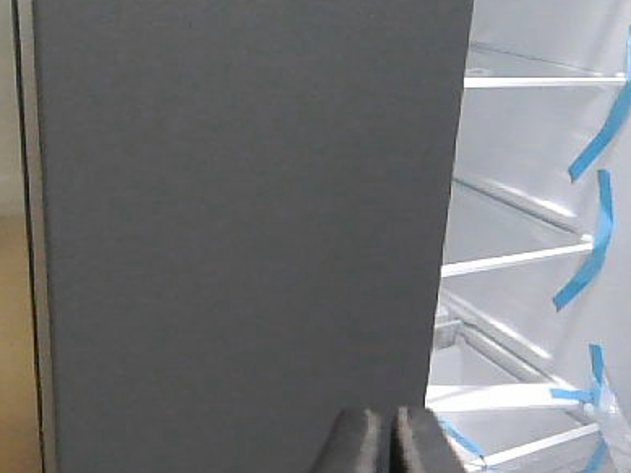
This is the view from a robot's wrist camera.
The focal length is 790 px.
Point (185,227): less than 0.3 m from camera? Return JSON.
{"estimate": false}
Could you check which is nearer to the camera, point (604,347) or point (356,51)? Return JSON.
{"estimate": "point (356,51)"}
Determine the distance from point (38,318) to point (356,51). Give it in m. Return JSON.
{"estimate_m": 0.352}
